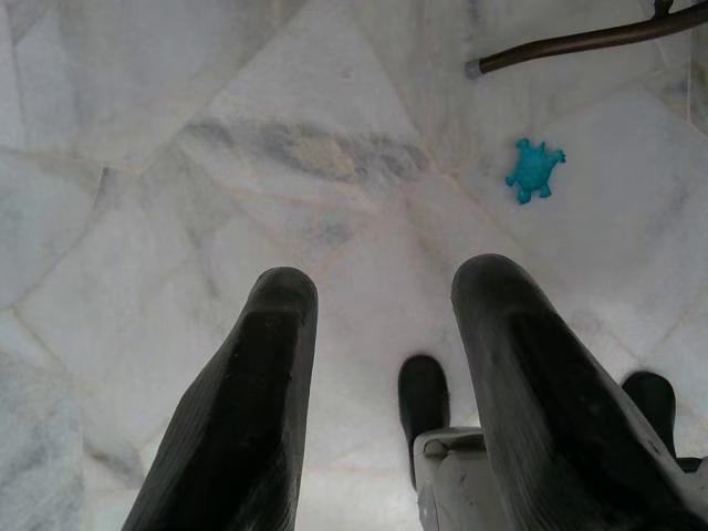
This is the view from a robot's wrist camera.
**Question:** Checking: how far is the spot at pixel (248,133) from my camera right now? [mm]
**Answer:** approximately 686 mm

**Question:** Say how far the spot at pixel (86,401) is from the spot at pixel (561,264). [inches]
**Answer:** approximately 28.8 in

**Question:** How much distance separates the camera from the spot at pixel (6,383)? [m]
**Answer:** approximately 0.697 m

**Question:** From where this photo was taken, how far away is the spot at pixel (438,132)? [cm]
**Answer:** approximately 65.8 cm

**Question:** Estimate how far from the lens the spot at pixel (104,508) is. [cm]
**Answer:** approximately 66.9 cm

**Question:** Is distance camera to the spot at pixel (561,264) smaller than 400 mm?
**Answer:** no

